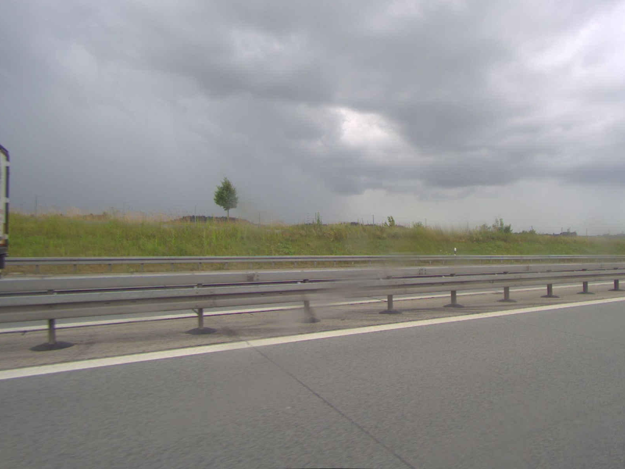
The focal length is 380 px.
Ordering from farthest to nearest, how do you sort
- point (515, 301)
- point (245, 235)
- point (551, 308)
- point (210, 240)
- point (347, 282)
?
1. point (245, 235)
2. point (210, 240)
3. point (515, 301)
4. point (551, 308)
5. point (347, 282)

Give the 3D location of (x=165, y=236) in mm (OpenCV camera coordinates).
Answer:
(-8270, 107, 22204)

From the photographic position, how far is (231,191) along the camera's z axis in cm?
3129

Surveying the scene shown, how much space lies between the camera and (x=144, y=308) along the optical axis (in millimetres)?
5782

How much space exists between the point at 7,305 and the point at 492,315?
786 centimetres

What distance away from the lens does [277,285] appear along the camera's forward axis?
6.76 m

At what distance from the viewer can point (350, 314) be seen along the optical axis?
7797 mm

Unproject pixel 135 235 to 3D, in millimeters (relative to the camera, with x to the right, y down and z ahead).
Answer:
(-9698, 56, 21683)

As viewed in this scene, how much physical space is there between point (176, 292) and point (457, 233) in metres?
31.4

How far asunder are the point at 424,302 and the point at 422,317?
8.23 feet

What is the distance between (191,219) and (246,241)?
3.80 metres

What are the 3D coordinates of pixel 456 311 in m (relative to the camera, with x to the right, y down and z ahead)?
(2.99, 1.53, 7.81)

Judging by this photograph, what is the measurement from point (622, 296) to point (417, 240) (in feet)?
66.9

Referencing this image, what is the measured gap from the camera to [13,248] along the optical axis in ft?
33.2

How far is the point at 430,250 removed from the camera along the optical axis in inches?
1138

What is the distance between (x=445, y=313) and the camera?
7524mm

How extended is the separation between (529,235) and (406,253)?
19852mm

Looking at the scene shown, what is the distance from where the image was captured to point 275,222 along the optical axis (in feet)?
87.7

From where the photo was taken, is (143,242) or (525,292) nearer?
(525,292)

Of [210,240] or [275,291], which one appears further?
[210,240]

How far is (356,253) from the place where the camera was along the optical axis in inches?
960

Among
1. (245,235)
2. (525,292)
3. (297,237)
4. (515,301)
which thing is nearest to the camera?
(515,301)

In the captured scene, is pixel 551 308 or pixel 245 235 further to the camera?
pixel 245 235
